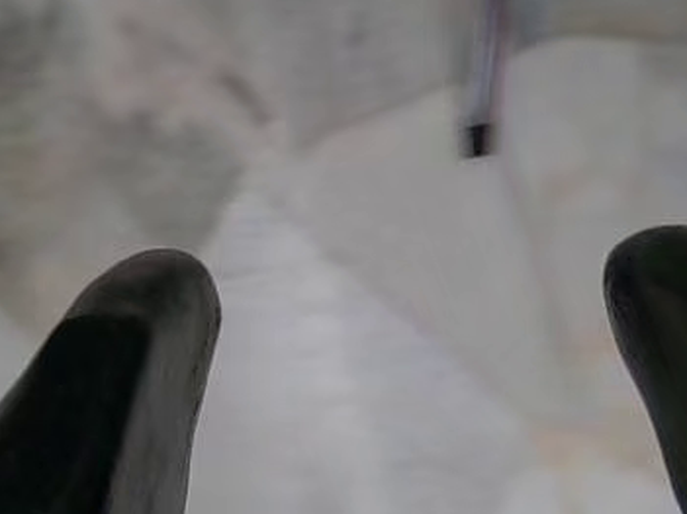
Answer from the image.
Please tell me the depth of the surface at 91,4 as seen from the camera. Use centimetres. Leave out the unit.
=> 81.3
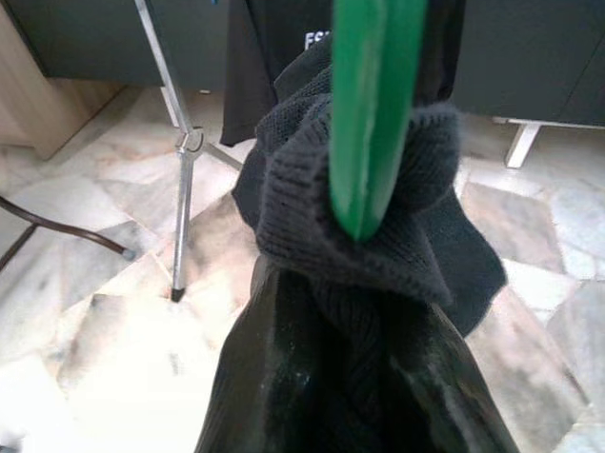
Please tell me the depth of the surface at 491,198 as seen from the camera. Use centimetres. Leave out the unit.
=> 108.7
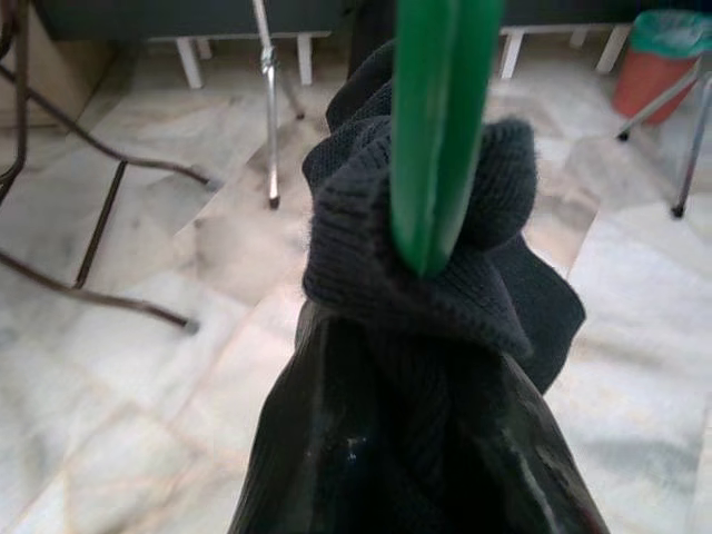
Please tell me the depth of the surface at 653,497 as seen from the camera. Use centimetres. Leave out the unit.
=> 76.1
